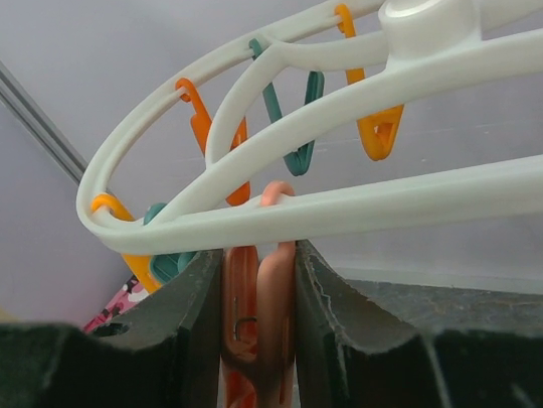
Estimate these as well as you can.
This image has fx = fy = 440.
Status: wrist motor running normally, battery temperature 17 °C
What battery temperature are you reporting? 17 °C.
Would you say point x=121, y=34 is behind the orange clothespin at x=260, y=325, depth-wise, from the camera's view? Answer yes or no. yes
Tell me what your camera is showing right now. My black gripper is at a reddish-orange peg on a curved white hanger, with more orange and green pegs hanging around it.
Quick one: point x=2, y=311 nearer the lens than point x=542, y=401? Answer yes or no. no
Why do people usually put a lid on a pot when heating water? A lid keeps the heat in, so the water boils sooner.
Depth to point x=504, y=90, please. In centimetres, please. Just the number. 41.1
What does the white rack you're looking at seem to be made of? Smooth plastic.
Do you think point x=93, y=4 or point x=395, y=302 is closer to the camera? point x=93, y=4
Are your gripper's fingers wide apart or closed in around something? They are closed in around a reddish-orange peg.
